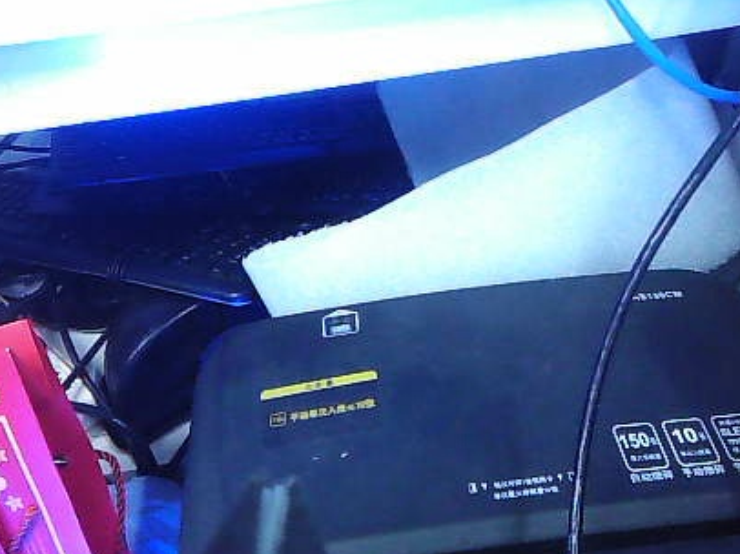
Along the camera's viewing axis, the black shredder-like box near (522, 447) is 42.6 centimetres out.
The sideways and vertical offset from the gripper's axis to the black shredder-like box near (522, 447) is 9.3 centimetres right and 26.3 centimetres down.
